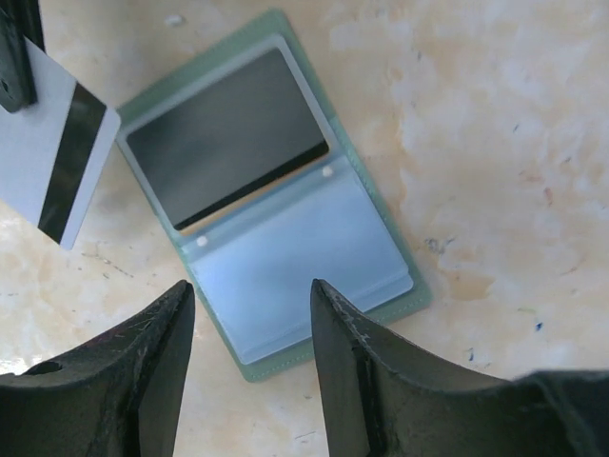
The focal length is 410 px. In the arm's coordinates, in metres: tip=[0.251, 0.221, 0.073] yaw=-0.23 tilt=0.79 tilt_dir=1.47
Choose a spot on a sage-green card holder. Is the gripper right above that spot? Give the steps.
Sage-green card holder: pixel (272, 209)
Spot straight below the gripper: (268, 263)
Error right in the picture ≈ 0.002 m
Error up in the picture ≈ 0.026 m
Picture right, in the arm's axes = (cos(yaw), sin(yaw)) = (cos(-0.23), sin(-0.23)) = (0.974, -0.228)
Picture up, in the arm's axes = (-sin(yaw), cos(yaw)) = (0.228, 0.974)
Move = error right × picture right + error up × picture up = 0.002 × (0.974, -0.228) + 0.026 × (0.228, 0.974) = (0.008, 0.025) m
New position = tip + move = (0.251, 0.221) + (0.008, 0.025) = (0.259, 0.246) m
Distance to move = √(0.008² + 0.025²) = 0.026 m
Lined up (within 0.02 m)? 0.026 ≥ 0.02, so no
